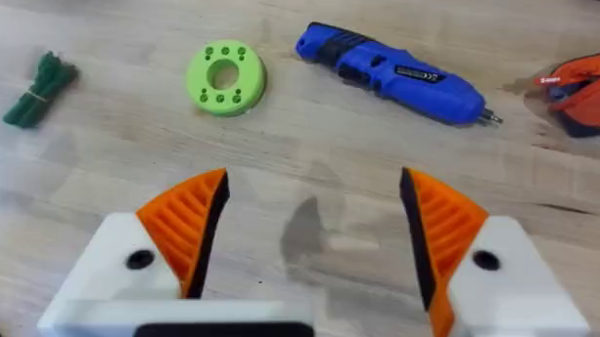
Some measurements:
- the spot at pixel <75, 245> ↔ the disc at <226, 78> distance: 10.2 inches
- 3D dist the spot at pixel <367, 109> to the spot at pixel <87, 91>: 13.4 inches
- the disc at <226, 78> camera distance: 16.6 inches
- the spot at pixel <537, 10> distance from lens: 15.4 inches
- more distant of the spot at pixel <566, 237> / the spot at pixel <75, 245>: the spot at pixel <75, 245>
